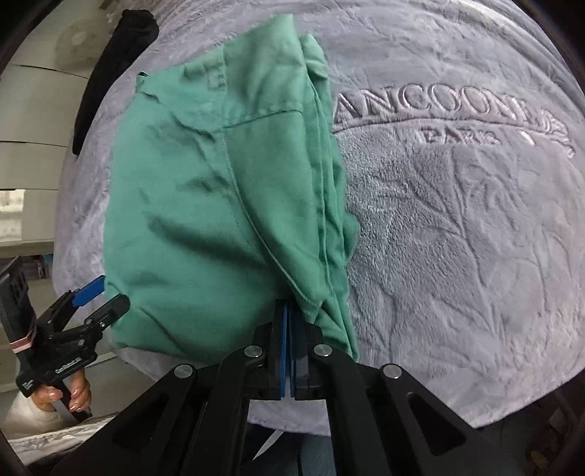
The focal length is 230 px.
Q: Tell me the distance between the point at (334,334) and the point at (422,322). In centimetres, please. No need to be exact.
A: 5cm.
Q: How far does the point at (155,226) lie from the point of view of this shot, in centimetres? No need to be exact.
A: 15cm.
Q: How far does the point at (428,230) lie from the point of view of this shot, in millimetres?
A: 103mm.
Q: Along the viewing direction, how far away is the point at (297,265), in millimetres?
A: 103mm.
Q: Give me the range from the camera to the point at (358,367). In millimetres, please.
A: 70mm.
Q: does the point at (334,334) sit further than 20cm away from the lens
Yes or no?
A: No.
